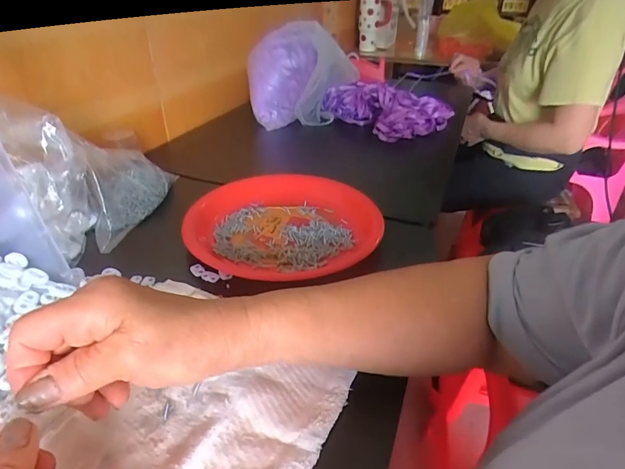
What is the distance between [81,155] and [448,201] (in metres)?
1.023

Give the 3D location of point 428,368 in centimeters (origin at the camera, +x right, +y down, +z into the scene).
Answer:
(8.8, 10.2, 30.8)

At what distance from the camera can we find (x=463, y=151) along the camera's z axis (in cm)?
124.0

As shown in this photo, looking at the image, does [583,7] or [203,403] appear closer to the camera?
[203,403]

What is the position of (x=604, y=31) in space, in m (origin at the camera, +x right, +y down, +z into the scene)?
(0.684, -0.475, 0.951)

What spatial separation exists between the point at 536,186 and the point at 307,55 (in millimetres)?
771

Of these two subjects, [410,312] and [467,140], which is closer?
[410,312]

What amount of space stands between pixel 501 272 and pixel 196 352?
0.780 feet

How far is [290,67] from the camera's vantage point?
775mm

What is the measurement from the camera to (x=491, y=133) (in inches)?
46.88

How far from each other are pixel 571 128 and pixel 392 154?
462 mm

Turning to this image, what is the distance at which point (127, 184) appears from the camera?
1.749 ft

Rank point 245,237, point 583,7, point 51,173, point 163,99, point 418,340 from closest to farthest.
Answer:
point 418,340 < point 51,173 < point 245,237 < point 583,7 < point 163,99

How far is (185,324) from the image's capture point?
227mm

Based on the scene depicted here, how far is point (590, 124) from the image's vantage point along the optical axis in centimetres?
99.3

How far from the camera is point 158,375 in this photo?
219 mm

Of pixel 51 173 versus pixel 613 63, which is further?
pixel 613 63

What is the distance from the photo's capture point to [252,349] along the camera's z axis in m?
0.251

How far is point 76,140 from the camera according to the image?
1.431 ft

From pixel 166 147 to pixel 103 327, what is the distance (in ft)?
1.934

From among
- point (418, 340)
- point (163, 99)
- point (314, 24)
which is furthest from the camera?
point (163, 99)

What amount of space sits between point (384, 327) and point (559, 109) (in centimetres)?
97.3

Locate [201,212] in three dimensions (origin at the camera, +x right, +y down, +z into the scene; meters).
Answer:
(-0.123, -0.024, 0.451)
